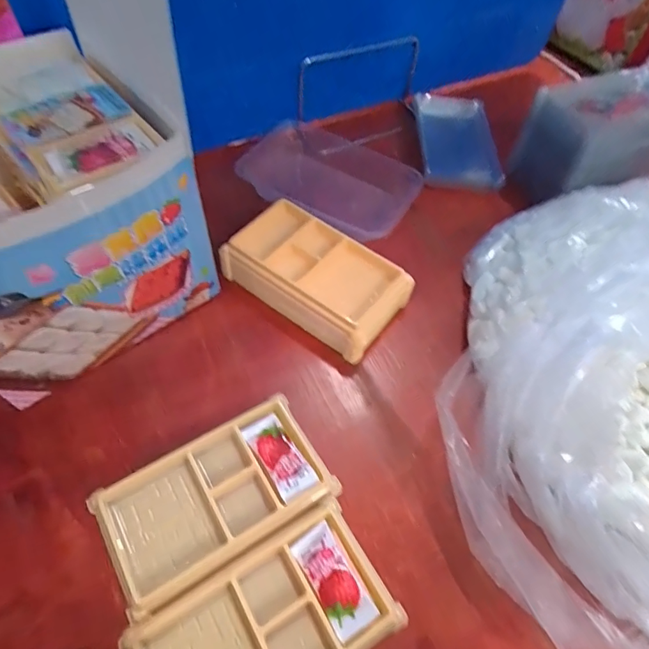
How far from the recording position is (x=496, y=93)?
24.53 inches

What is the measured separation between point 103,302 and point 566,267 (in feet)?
1.017

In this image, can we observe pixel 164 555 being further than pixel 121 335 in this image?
No

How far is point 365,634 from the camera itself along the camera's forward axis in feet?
0.815

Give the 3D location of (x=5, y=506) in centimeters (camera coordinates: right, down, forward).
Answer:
(-19.7, 11.2, 27.8)

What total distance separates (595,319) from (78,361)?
0.337m

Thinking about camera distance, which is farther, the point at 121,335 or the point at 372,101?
the point at 372,101

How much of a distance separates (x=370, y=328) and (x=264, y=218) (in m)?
0.131

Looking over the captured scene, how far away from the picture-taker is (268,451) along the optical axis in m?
0.299

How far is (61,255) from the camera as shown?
24.1cm

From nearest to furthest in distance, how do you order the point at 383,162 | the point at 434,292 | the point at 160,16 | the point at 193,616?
the point at 193,616 → the point at 160,16 → the point at 434,292 → the point at 383,162

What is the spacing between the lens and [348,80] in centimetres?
52.5

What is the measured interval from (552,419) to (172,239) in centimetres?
26.3

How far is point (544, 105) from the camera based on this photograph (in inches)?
16.43

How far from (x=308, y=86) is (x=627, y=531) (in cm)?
49.0

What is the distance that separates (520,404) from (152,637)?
249mm

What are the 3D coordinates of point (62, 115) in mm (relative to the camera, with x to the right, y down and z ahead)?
(-156, -125, 268)

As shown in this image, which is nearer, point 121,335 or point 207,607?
point 207,607

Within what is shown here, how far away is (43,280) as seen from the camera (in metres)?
0.247

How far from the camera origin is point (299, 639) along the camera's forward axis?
9.96 inches

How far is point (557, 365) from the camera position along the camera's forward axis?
10.63 inches

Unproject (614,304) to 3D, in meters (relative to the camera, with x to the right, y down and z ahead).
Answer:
(0.174, -0.012, 0.270)

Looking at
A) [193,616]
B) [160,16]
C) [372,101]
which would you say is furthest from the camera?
[372,101]
